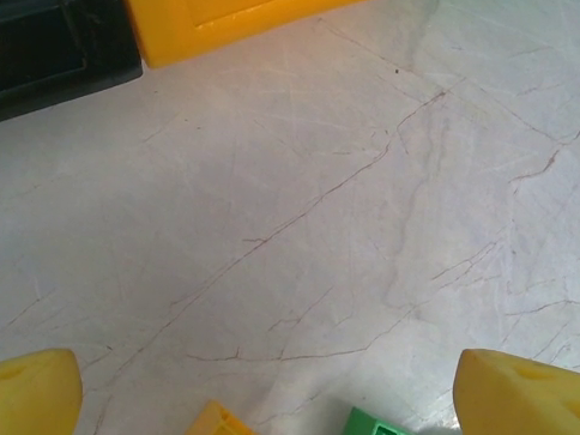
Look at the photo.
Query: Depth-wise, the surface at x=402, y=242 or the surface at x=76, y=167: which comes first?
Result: surface at x=76, y=167
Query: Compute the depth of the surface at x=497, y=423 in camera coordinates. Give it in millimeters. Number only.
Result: 81
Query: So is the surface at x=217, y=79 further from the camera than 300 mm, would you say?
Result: No.
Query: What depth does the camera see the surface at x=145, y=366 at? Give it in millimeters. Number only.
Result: 148
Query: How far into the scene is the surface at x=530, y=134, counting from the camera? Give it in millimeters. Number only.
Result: 200
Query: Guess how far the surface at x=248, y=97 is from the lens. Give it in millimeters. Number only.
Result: 173
